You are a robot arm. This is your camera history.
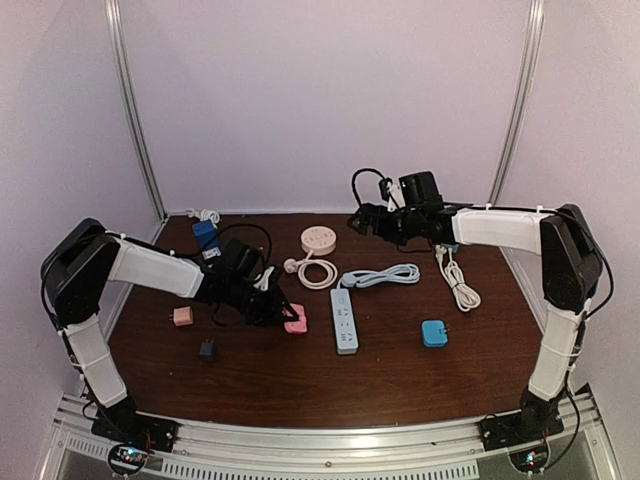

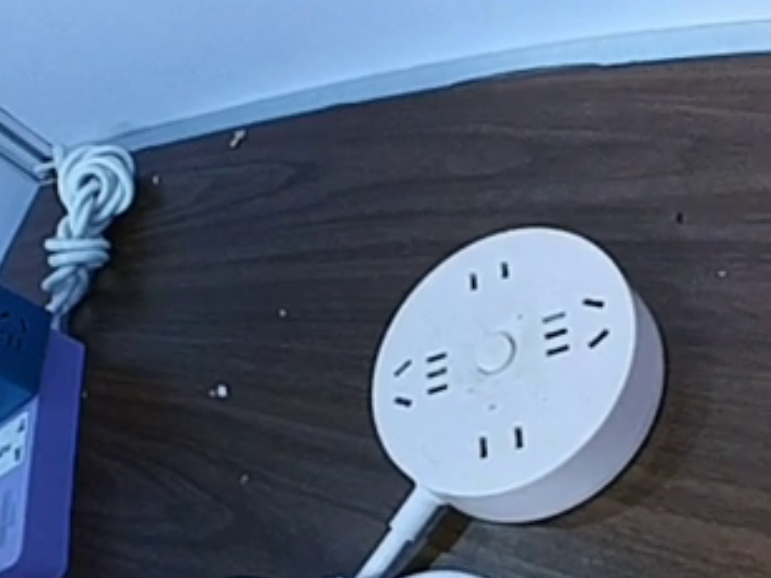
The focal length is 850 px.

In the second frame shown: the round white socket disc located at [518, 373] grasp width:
9.6 cm
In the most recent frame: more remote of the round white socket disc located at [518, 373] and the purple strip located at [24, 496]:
the purple strip
